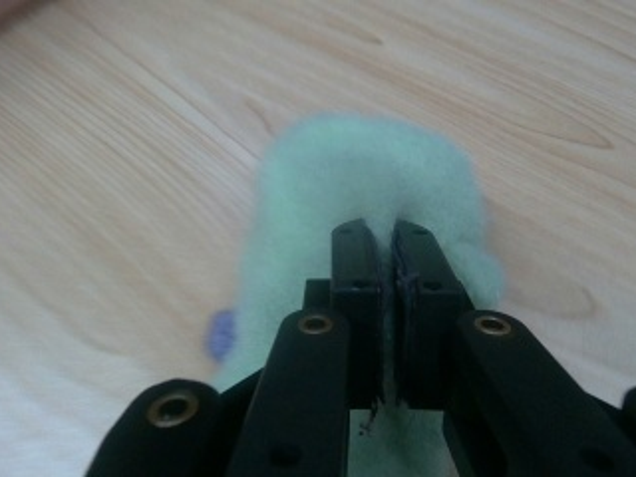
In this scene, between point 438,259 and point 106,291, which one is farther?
point 106,291

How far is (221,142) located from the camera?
16.0 cm

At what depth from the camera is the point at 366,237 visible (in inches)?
3.81

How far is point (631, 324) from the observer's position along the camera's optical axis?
123 mm

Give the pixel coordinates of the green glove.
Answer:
(372,187)

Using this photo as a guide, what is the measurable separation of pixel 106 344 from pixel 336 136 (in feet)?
0.319

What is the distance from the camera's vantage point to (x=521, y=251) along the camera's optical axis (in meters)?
0.135

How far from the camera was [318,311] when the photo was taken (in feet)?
0.248

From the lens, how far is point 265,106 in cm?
16.7

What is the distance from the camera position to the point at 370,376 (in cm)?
7.7

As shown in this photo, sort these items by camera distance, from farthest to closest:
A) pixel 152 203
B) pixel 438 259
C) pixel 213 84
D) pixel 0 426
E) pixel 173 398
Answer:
pixel 213 84 > pixel 152 203 > pixel 0 426 > pixel 438 259 > pixel 173 398

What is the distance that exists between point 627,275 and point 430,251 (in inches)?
3.29

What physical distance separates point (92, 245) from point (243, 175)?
0.054 meters

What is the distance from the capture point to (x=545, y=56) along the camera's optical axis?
0.573 ft

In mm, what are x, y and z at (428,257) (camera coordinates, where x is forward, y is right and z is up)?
(88, 23, -4)

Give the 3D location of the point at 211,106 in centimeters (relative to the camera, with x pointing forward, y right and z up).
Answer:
(16.8, -4.1, 5.1)

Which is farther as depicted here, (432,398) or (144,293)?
(144,293)

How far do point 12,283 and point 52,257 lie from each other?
0.52 inches
